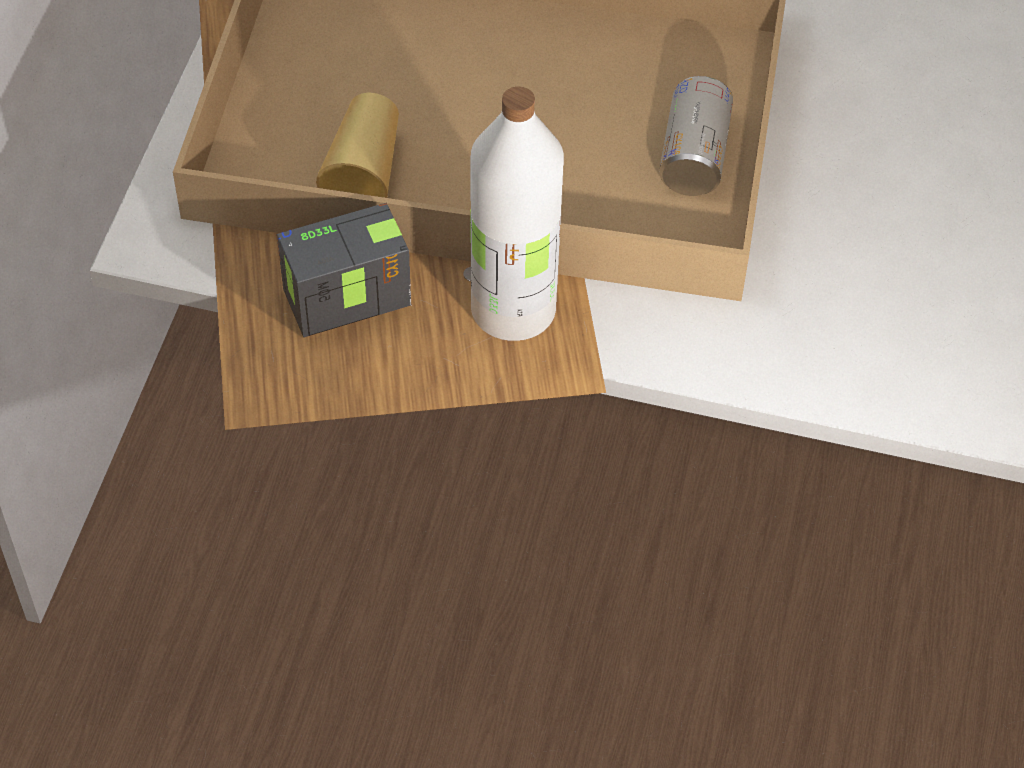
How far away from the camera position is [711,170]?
2220 mm

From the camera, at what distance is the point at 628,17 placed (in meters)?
2.420

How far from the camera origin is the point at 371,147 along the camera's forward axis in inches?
86.79

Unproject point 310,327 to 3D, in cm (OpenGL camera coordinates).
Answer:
(-20.5, 5.7, -213.9)

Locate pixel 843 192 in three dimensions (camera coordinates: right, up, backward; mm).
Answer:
(358, 207, -2274)

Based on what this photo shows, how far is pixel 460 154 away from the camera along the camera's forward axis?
229.4cm

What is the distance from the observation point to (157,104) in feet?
9.573

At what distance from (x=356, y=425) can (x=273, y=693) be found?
1.471 feet

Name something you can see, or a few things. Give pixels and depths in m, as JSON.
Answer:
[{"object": "box", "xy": [345, 269], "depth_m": 2.087}, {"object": "can", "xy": [696, 136], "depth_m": 2.225}]

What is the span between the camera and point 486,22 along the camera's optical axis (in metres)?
2.412

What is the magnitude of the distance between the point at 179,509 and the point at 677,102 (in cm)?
109.2

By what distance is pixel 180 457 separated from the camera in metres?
3.052

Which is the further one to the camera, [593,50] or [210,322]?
[210,322]

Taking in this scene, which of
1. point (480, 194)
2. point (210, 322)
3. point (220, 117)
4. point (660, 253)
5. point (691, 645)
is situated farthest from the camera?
point (210, 322)

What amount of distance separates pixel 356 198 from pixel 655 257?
12.31 inches

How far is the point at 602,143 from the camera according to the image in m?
2.306

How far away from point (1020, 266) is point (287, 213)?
0.773 meters

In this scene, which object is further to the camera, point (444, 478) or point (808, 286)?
point (444, 478)
